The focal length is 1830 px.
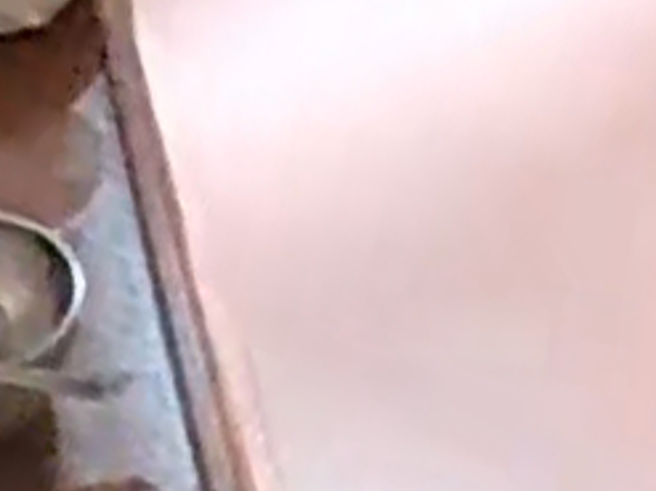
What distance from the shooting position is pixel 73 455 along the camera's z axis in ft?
2.387

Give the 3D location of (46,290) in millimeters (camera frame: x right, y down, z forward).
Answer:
(-119, 19, 769)

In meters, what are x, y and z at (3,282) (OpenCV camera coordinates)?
(-0.137, 0.016, 0.768)

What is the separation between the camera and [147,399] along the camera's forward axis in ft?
2.475

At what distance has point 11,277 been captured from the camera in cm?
76.7

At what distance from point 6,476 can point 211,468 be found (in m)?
0.082

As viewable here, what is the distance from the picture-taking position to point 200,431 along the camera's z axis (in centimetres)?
74.9

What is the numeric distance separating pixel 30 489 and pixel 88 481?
0.024 metres

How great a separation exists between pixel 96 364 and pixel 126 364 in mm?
12

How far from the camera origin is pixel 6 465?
0.723 metres

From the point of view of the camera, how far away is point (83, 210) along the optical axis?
897 millimetres

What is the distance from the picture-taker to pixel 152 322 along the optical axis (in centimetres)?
79.6

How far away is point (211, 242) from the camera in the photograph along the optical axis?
2426mm

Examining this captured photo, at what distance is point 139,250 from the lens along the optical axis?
84.1cm

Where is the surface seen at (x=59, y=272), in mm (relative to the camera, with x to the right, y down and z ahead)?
(-113, 11, 766)

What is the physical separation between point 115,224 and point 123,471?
0.554 feet
